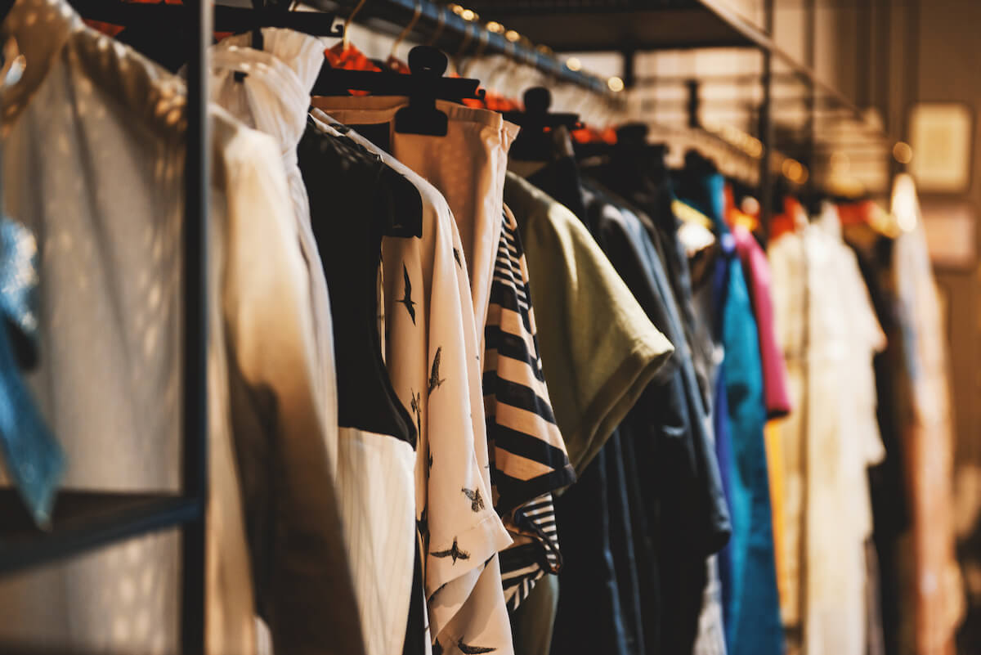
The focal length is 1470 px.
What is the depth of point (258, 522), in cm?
99.8
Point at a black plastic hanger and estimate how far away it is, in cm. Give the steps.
Position in the image: (408, 87)
Edge pixels: (314, 82), (482, 96)
Apparent size = sqrt((482 - 314)^2 + (96 - 82)^2) = 169 px
Real size: about 15.7 cm
Depth = focal length * real size / apparent size = 1470 * 15.7 / 169 = 136.6 cm
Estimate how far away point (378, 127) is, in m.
1.382
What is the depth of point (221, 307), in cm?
98.9
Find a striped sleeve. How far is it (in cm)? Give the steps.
Position in the image: (521, 424)
Edge pixels: (506, 210), (526, 595)
Apparent size = sqrt((526 - 506)^2 + (595 - 210)^2) = 386 px
Real size: about 36.0 cm
Depth = focal length * real size / apparent size = 1470 * 36.0 / 386 = 137.1 cm
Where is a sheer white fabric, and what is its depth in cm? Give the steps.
Position in the image: (284, 122)
Edge pixels: (265, 31), (332, 467)
Apparent size = sqrt((332 - 265)^2 + (467 - 31)^2) = 441 px
Real size: about 33.5 cm
Depth = focal length * real size / apparent size = 1470 * 33.5 / 441 = 111.7 cm
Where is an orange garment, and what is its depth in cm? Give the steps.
Position in the image: (777, 503)
Edge pixels: (773, 419), (783, 605)
Apparent size = sqrt((783 - 773)^2 + (605 - 419)^2) = 186 px
Real size: about 26.2 cm
Depth = focal length * real size / apparent size = 1470 * 26.2 / 186 = 207.1 cm
